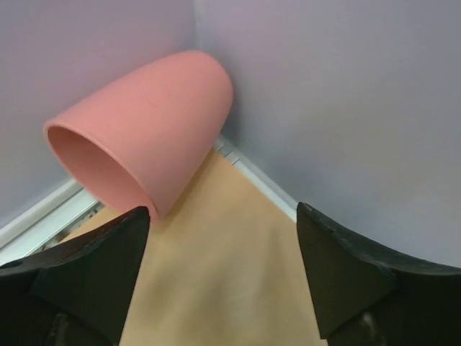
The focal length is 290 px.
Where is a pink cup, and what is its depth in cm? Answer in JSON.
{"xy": [151, 122], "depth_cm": 15.4}
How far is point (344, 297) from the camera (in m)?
0.085
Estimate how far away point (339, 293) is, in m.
0.089
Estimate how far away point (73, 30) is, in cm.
14.4
